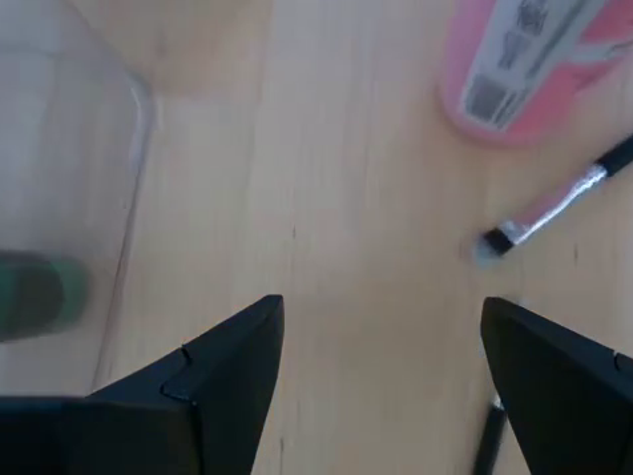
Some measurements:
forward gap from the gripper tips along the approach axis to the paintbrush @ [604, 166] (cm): 5.6
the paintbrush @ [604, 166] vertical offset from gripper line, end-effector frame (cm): 2.8 up
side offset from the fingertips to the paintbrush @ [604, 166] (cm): 8.3 right
